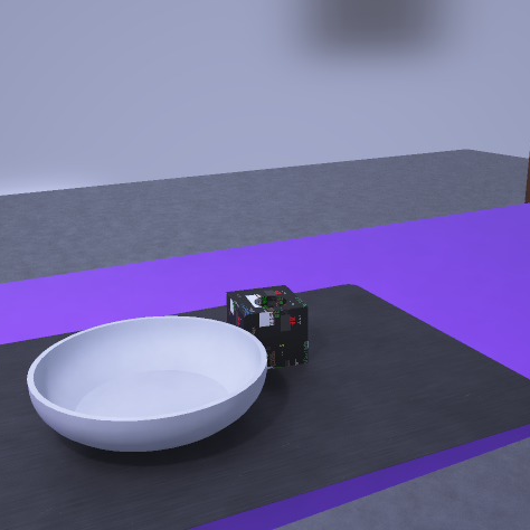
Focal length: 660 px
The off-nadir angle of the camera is 73°.
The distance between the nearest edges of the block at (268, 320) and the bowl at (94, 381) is 0.8 centimeters.
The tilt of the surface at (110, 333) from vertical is 6°.
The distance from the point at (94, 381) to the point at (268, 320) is 15.5 centimeters.
